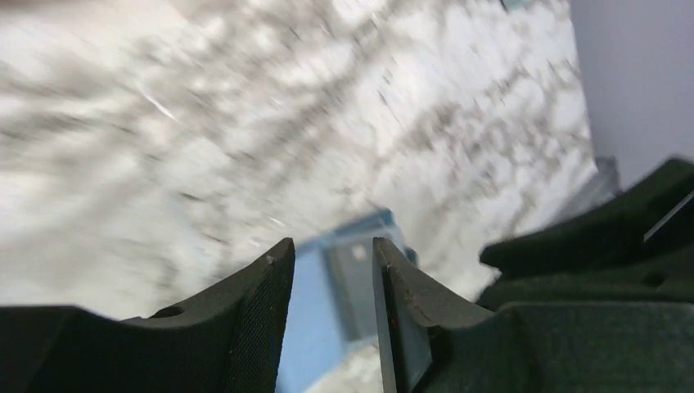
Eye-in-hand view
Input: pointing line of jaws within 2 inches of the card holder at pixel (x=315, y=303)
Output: Nope.
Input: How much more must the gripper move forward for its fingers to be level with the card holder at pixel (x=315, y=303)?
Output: 3 centimeters.
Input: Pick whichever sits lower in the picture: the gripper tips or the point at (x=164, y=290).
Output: The point at (x=164, y=290).
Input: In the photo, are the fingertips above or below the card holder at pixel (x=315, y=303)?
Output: Above.
